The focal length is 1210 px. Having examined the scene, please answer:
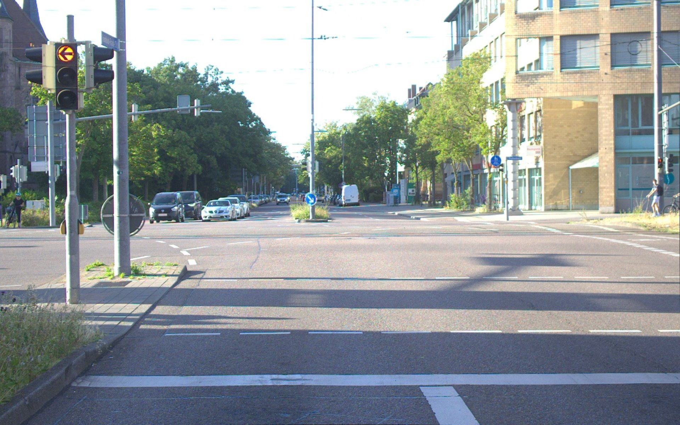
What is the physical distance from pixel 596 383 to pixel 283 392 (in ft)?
7.83

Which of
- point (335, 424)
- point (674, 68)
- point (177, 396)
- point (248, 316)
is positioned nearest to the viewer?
point (335, 424)

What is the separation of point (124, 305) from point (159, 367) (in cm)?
457

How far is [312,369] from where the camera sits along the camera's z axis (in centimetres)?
1000

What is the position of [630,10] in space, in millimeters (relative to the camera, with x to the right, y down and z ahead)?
(16724, -11188, 69290)

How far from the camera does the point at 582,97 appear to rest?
73.0m

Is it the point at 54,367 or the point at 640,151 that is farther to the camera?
the point at 640,151

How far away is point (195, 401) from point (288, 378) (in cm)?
114

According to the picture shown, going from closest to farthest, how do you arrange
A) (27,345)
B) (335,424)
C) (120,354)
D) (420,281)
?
1. (335,424)
2. (27,345)
3. (120,354)
4. (420,281)

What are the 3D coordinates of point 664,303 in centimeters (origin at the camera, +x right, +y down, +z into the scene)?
(403, 117, 1495)

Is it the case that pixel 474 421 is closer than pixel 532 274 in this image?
Yes

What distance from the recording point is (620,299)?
15515 millimetres

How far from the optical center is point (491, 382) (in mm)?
9332

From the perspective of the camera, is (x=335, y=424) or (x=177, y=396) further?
(x=177, y=396)

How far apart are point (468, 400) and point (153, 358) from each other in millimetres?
3247

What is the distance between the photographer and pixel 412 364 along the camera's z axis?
1019 centimetres

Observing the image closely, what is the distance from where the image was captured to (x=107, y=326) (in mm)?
11621

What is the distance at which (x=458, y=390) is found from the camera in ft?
29.4

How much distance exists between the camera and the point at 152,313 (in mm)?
13884

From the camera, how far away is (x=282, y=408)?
27.4ft

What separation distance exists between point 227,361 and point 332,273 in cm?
890

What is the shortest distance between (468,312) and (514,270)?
600 cm

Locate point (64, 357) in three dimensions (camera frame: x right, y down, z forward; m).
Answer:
(-2.20, 1.19, 9.74)
